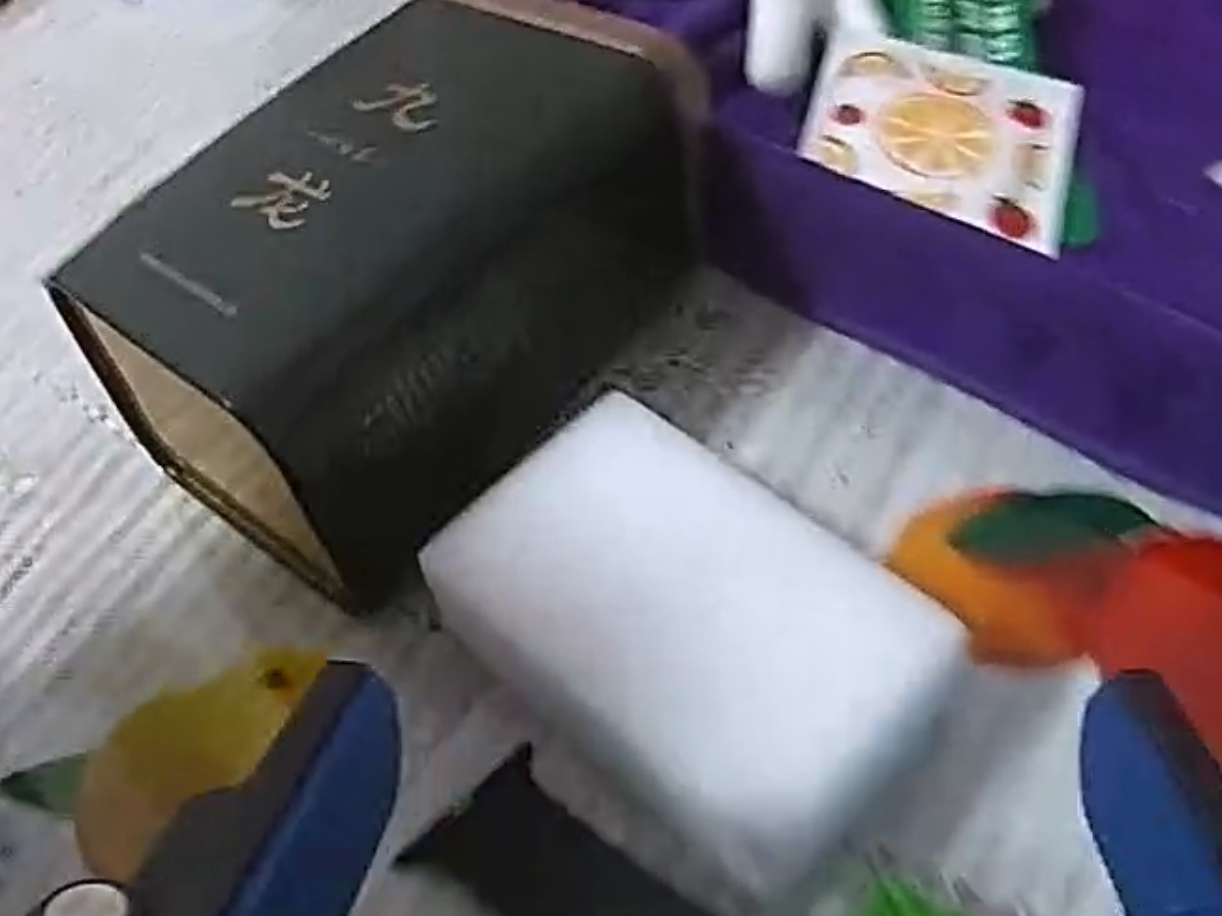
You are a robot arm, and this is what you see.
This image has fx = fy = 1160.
Which half of a mirrored copy of this photo contains the part of the purple towel located at (1211, 32), right or left?
Answer:
left
Swinging the camera to the left, is the purple towel located at (1211, 32) lost from view earlier or later than the middle of the current shot?
Answer:
earlier
